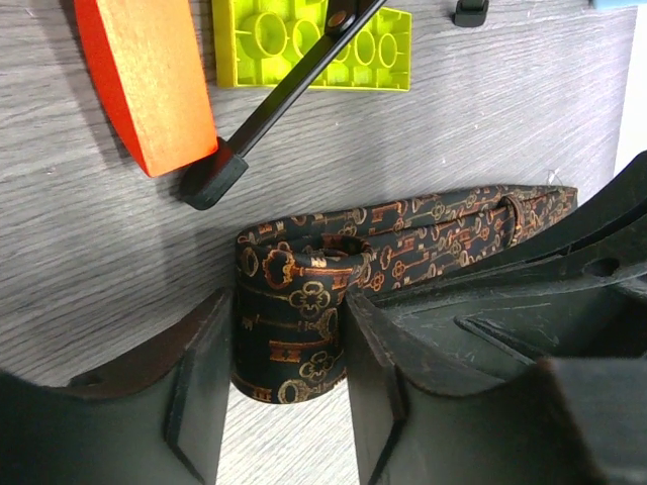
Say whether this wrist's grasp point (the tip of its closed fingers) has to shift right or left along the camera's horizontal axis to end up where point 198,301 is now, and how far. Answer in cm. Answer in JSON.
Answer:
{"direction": "left", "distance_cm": 3.0}

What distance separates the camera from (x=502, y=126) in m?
0.315

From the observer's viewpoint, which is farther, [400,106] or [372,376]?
[400,106]

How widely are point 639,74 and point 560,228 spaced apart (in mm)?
607

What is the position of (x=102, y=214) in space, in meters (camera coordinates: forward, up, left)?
(0.118, 0.008, 0.062)

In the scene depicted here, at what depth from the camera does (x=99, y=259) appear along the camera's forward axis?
0.119 m

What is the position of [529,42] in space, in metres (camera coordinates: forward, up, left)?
(0.325, 0.145, -0.149)

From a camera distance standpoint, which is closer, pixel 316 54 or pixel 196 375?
pixel 196 375

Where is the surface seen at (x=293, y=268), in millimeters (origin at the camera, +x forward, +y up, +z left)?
(124, -7, 9)

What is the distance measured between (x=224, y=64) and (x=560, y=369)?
123mm

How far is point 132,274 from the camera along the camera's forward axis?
12.8 cm

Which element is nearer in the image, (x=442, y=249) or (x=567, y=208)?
(x=442, y=249)

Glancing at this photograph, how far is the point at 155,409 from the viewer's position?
6.0 centimetres

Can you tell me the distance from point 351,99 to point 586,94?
388 millimetres

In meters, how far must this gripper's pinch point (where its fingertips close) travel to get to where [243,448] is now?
0.074

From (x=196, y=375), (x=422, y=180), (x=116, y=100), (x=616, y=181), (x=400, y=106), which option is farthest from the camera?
(x=422, y=180)

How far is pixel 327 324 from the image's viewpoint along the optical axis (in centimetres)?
13.2

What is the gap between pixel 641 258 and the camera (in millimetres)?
132

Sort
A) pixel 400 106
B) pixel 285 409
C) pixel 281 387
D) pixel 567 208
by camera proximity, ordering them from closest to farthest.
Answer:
pixel 281 387 → pixel 285 409 → pixel 400 106 → pixel 567 208

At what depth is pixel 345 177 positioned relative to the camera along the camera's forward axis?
194 mm

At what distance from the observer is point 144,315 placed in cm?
13.3

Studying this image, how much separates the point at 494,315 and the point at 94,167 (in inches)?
5.34

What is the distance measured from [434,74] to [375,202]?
0.264 feet

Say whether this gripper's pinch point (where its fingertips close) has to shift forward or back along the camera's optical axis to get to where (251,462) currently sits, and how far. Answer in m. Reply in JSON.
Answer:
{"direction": "forward", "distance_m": 0.032}

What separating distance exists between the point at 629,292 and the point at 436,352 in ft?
0.285

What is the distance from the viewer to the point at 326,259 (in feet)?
0.420

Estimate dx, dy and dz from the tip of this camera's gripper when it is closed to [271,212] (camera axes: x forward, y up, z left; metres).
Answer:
(0.017, 0.030, 0.007)
